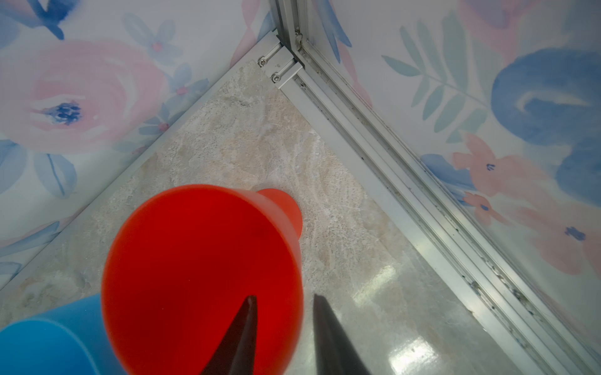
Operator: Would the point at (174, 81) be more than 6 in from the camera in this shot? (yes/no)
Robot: yes
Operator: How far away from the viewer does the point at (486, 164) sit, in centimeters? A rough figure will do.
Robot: Somewhere near 19 cm.
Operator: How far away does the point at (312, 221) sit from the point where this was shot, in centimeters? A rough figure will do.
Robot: It's roughly 24 cm from the lens.
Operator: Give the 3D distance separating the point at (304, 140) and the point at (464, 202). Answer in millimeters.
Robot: approx 204 mm
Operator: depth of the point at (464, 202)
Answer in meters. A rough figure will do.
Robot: That's 0.25 m.
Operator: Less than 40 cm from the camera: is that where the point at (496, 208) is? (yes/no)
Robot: yes
